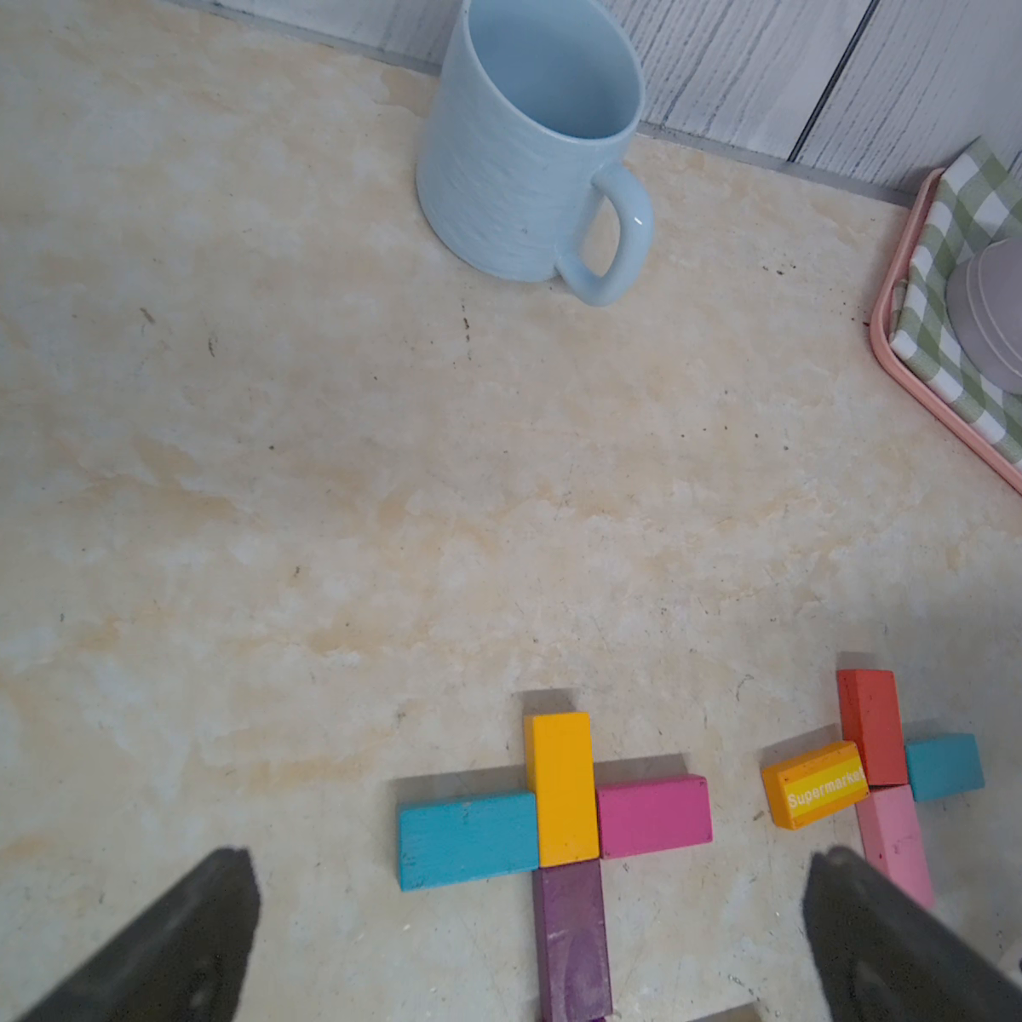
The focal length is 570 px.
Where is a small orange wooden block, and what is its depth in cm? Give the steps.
Location: (815, 782)
Edges: (769, 803), (862, 769)
Size in the image = √((862 − 769)² + (803 − 769)²) = 99 px
Actual size ≈ 5.6 cm
Depth = focal length × actual size ÷ size in the image = 570 × 5.6 ÷ 99 = 32.2 cm
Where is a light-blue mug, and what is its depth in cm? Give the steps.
Location: (520, 218)
Edges: (420, 152), (623, 152)
Size in the image = 623 − 420 = 203 px
Actual size ≈ 10.4 cm
Depth = focal length × actual size ÷ size in the image = 570 × 10.4 ÷ 203 = 29.2 cm
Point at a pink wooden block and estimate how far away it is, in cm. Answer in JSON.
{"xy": [651, 814], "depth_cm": 26.8}
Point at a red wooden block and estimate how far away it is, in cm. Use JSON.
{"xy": [872, 721], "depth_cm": 32.3}
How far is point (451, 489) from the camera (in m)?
0.29
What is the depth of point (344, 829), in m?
0.24
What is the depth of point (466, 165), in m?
0.27
